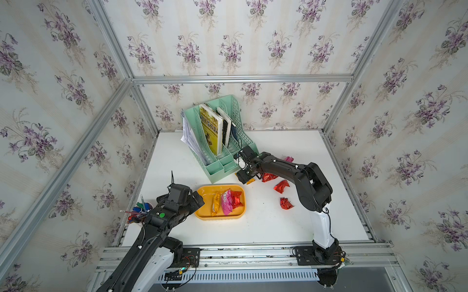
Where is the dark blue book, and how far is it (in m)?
(234, 132), 1.058 m
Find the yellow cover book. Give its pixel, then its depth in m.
(212, 123), 0.946 m
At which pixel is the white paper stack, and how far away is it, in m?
(187, 137), 0.796 m
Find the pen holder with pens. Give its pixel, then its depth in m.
(141, 208), 0.782 m
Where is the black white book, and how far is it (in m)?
(226, 121), 0.982 m
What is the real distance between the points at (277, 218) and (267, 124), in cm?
63.6
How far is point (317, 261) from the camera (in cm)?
72.6
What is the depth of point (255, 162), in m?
0.723
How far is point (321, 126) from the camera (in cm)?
127.8
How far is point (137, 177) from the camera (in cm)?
105.1
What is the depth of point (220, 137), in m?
0.990
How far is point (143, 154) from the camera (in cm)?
112.8
